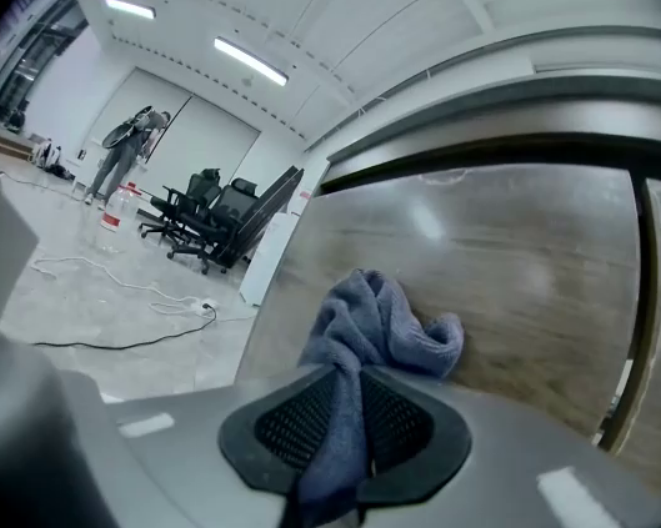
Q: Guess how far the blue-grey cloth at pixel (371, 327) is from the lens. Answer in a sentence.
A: Its depth is about 100 millimeters.
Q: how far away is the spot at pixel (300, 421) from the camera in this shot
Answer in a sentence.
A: It's about 69 millimeters away.
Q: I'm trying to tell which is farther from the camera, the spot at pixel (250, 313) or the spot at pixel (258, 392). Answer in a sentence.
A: That's the spot at pixel (250, 313).
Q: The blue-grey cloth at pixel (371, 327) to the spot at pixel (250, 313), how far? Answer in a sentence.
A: I'd say 1398 millimeters.
